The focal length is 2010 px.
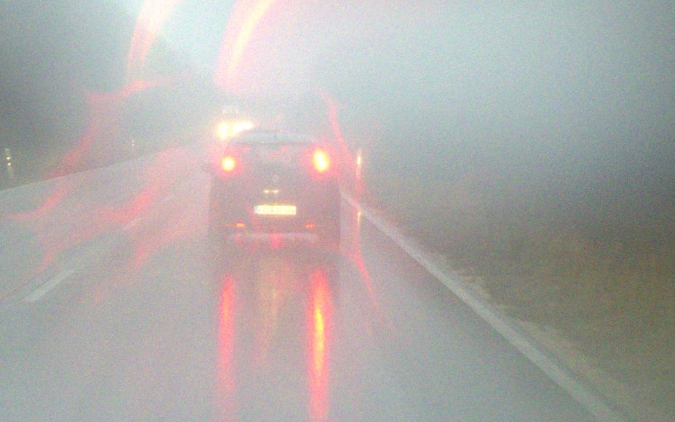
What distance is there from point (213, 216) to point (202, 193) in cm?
48

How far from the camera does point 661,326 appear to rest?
600 inches

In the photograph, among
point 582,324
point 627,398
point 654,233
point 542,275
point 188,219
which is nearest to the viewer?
point 627,398

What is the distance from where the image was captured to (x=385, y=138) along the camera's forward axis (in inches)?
2101

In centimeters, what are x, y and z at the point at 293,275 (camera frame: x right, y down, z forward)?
(-54, 77, 2433)

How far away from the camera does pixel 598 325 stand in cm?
1519

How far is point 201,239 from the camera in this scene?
953 inches

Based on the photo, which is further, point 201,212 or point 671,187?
point 671,187

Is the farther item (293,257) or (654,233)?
(654,233)

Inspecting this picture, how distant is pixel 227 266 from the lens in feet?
79.9

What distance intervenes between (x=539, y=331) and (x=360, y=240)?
858 centimetres

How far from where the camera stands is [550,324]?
647 inches

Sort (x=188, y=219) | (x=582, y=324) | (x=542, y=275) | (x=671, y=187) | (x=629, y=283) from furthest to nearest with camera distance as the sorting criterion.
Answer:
1. (x=671, y=187)
2. (x=188, y=219)
3. (x=542, y=275)
4. (x=629, y=283)
5. (x=582, y=324)

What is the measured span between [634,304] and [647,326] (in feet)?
3.50

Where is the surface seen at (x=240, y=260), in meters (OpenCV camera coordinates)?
(-1.17, 0.59, 24.30)

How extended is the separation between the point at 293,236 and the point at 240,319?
1186 mm

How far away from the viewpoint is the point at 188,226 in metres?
24.1

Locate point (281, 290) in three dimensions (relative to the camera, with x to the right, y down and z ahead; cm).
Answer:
(-68, 96, 2431)

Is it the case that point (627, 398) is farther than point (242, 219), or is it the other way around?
point (242, 219)

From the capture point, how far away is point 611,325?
50.2ft

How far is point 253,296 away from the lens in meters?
24.2

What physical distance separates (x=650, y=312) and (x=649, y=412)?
15.2 feet

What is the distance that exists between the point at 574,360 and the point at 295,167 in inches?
416
